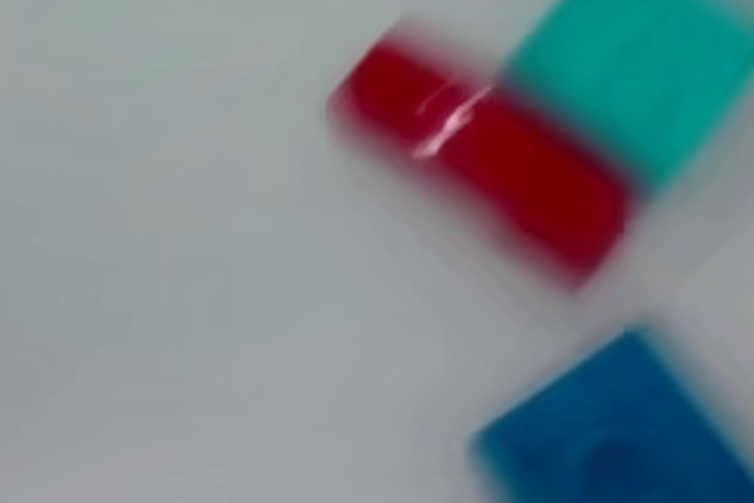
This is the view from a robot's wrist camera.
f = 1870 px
Operator: What would a ruler say the small red block at (470, 131) is, lengthwise?
A) 8.7 cm
B) 4.8 cm
Robot: B
Operator: How much is the width of the small red block at (470, 131)?
Robot: 1.7 cm
Operator: Checking: how far is the teal block at (646, 54) from my camera right now?
A) 14.8 cm
B) 30.4 cm
Robot: B
Operator: How far does the small red block at (470, 131) lie from the point of view of this shot?
A) 30.0 cm
B) 18.7 cm
Robot: A
